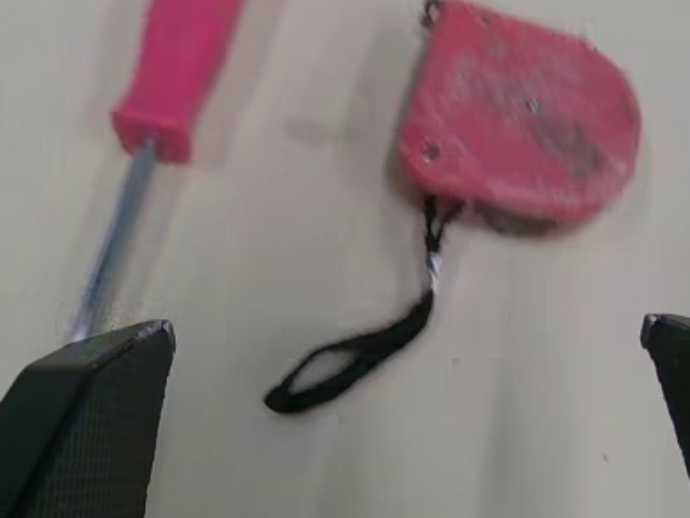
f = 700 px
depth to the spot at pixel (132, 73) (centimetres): 19.1
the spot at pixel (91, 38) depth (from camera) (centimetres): 19.4
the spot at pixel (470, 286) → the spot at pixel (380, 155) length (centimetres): 4.3
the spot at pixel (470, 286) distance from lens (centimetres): 17.5
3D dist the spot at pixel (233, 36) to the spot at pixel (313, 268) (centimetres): 7.3
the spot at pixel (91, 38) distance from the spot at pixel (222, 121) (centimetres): 4.6
